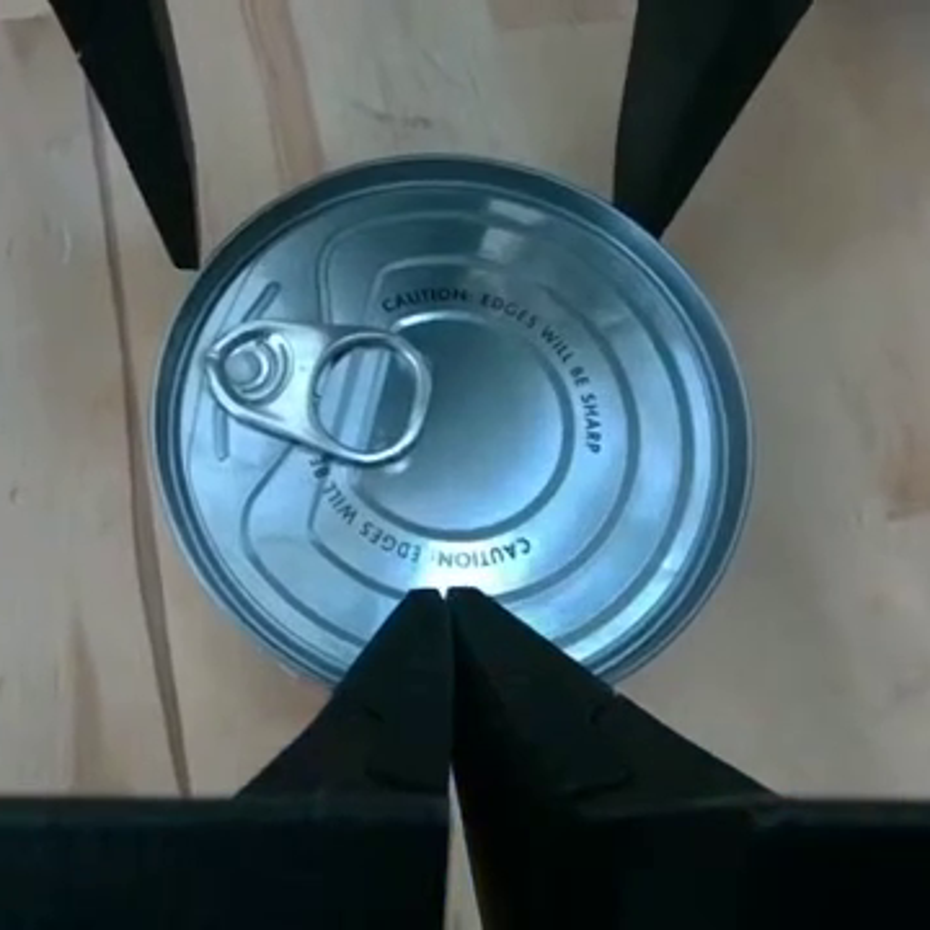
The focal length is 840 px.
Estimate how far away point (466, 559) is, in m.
0.12
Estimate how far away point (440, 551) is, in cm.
11.7
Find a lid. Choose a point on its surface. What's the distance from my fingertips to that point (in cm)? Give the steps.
Where the fingertips would meet: pixel (449, 620), depth ~ 11.0 cm
Lid: pixel (453, 412), depth ~ 12.4 cm
Ahead = object depth - fingertip depth = 12.4 - 11.0 = 1.4 cm
Right of the fingertips ~ 0.2 cm
Down from the fingertips ~ -2.8 cm
Distance = sqrt(ahead**2 + right**2 + down**2) = sqrt(1.4**2 + 0.2**2 + (-2.8)**2) = 3.1 cm
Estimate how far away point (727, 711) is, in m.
0.14
